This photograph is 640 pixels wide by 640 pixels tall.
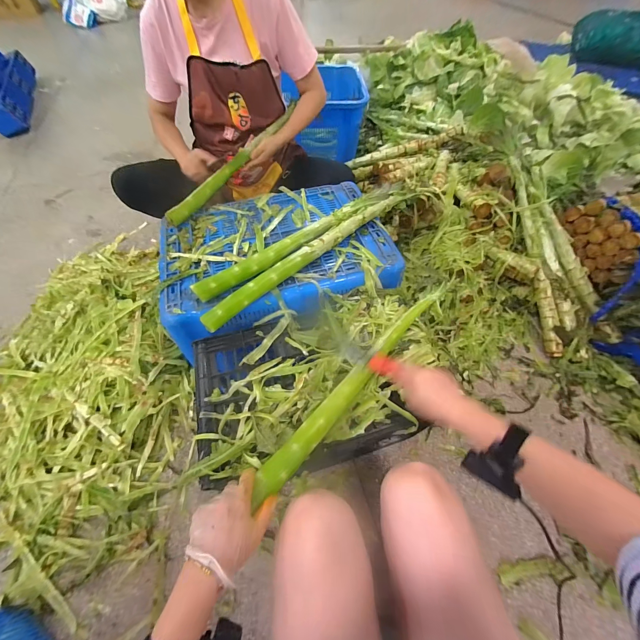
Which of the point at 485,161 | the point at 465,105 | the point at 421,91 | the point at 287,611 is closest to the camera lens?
the point at 287,611

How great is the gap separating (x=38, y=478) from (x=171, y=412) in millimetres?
307

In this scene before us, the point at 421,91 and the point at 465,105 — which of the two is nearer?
the point at 465,105

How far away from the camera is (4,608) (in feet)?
1.86

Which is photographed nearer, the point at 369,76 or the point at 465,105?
the point at 465,105

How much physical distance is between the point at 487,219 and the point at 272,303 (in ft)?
2.70

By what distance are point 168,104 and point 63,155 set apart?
1.19 m

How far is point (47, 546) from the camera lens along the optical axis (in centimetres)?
63.9

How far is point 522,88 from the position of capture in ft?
4.79

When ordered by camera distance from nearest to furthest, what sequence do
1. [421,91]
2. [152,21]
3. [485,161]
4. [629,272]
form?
[152,21]
[629,272]
[485,161]
[421,91]

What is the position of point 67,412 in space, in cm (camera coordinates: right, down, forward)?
(-67.8, 24.7, 74.4)

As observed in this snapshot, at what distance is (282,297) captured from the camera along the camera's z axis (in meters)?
0.64

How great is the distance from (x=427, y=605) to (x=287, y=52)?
1.18 metres

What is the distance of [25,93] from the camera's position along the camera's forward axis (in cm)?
179.4

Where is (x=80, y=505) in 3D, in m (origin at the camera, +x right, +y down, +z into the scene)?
(-0.576, 0.447, 0.666)

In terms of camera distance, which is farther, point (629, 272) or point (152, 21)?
point (629, 272)

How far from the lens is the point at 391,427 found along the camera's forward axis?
510 millimetres

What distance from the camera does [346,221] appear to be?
708 millimetres

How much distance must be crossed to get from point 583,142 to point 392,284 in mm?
1645

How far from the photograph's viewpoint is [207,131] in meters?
0.89

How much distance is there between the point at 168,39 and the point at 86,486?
115.4 cm

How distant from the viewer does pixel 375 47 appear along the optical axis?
5.229 ft

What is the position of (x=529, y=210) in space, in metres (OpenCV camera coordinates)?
(0.712, -0.371, 0.944)
